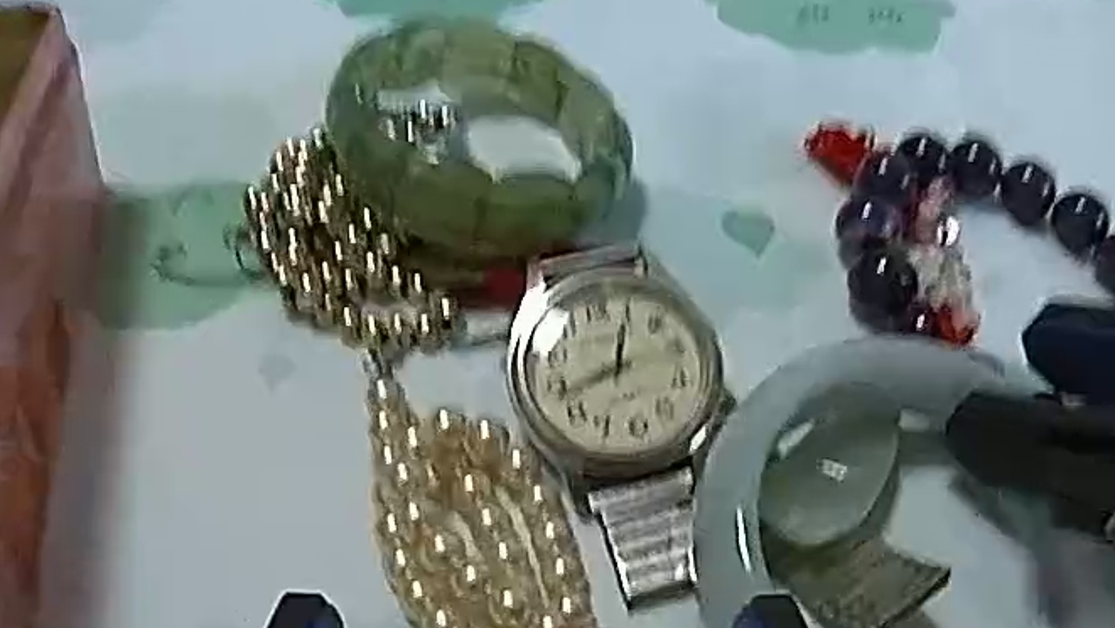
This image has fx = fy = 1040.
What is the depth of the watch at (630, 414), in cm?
16.5
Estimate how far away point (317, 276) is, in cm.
18.9
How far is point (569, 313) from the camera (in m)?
0.170
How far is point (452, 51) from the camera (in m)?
0.223
